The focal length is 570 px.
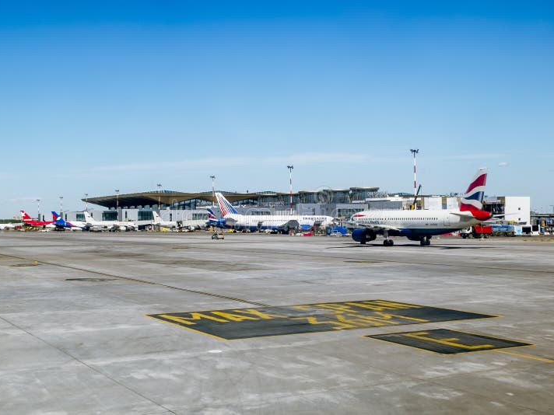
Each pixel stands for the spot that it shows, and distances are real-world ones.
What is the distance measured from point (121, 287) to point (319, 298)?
405 inches

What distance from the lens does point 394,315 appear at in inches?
756

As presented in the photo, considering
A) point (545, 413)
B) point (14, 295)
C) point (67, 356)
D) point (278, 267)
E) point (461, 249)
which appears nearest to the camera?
point (545, 413)

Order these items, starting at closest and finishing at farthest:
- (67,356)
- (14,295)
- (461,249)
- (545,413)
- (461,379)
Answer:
(545,413) < (461,379) < (67,356) < (14,295) < (461,249)

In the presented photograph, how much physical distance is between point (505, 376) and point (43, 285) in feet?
77.3

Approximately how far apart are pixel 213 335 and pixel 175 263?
28054 mm

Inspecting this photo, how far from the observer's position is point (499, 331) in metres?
16.2

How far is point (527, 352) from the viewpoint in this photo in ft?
44.4

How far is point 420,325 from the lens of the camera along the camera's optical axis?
1727 centimetres

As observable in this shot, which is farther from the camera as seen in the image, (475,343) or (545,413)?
(475,343)

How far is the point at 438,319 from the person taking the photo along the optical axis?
1840 centimetres

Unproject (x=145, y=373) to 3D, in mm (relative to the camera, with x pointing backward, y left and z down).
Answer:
(-11754, 2711, 3437)

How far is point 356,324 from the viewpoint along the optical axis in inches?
685

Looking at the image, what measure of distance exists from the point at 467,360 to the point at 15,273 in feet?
98.4

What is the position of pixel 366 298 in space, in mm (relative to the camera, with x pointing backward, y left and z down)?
(-23702, -3710, 3777)

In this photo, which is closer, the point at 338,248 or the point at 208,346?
the point at 208,346

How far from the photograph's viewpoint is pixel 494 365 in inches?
485

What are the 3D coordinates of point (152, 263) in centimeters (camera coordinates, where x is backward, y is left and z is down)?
(-4409, 968, 432)

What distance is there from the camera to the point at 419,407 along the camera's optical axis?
9.54 m

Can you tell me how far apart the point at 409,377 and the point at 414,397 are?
1.30 metres

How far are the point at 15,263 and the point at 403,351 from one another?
123 ft

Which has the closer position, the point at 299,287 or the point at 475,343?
the point at 475,343

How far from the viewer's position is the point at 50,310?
20435 millimetres
